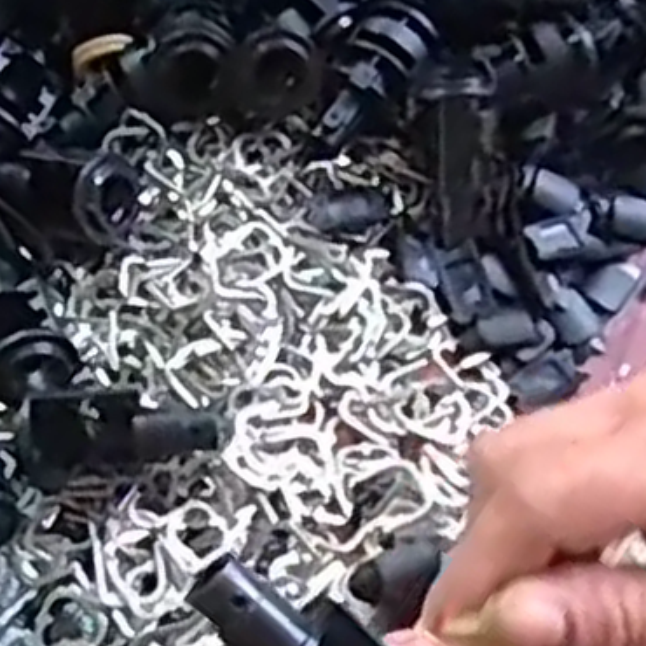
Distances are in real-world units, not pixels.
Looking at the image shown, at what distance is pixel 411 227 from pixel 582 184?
59 mm

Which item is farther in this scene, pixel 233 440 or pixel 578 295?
pixel 578 295

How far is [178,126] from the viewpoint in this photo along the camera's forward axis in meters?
0.372

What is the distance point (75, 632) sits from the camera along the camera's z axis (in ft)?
1.011

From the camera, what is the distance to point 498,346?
0.361 metres

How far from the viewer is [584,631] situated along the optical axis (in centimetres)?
24.3

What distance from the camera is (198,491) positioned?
332mm

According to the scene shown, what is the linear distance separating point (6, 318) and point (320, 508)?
0.103 metres

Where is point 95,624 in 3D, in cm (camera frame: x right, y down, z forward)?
(-5.9, 7.8, 30.9)

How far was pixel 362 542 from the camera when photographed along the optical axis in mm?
330

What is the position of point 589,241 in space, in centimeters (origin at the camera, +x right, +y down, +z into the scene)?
(8.2, -2.5, 37.8)

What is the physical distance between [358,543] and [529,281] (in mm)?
98

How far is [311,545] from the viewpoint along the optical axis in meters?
0.327

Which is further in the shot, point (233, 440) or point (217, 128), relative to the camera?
point (217, 128)

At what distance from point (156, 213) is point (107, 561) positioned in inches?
4.28

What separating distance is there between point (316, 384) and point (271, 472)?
31 mm

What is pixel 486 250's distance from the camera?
373mm

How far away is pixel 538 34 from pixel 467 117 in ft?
0.138

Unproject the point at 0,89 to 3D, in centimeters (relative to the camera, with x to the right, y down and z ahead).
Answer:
(-10.7, -7.8, 39.0)
